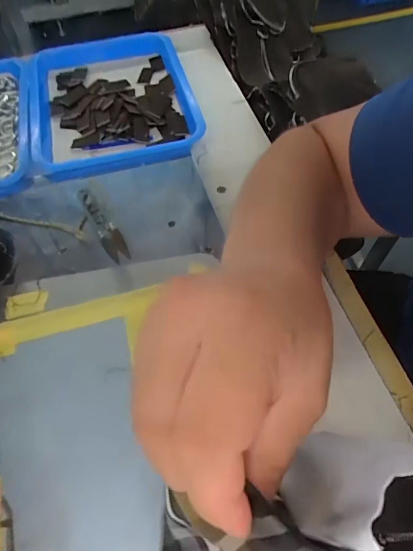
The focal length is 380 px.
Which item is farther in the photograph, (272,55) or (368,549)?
(272,55)

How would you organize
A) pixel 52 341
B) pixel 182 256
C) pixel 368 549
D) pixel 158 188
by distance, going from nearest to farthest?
1. pixel 368 549
2. pixel 52 341
3. pixel 182 256
4. pixel 158 188

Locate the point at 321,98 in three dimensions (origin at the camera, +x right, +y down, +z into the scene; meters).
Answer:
(0.144, -0.221, 0.476)

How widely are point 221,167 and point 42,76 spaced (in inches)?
12.96

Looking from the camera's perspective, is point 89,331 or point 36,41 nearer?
point 89,331

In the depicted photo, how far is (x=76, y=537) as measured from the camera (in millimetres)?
272

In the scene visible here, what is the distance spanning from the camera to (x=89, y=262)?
1.315 feet

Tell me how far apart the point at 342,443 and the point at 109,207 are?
34.4cm

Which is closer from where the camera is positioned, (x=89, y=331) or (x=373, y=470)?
(x=373, y=470)

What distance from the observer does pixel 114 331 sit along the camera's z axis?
1.140 ft

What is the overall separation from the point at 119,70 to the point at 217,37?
0.562 feet

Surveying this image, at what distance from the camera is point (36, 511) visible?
0.283 metres

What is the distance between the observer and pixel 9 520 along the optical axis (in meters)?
0.282

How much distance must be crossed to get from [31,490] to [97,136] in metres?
0.417

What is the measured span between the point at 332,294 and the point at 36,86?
0.501 meters

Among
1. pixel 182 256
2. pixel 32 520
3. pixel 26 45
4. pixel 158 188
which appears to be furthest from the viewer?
pixel 26 45

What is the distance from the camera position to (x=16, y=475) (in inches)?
11.63

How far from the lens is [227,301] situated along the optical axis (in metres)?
0.132

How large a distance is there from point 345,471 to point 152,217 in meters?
0.332

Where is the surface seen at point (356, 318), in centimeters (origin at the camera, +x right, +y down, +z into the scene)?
(14.9, 4.3, 38.0)

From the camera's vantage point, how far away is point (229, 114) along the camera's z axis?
551 mm

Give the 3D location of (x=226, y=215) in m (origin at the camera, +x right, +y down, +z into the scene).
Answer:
(0.023, -0.070, 0.443)

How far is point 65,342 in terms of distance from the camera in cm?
34.7
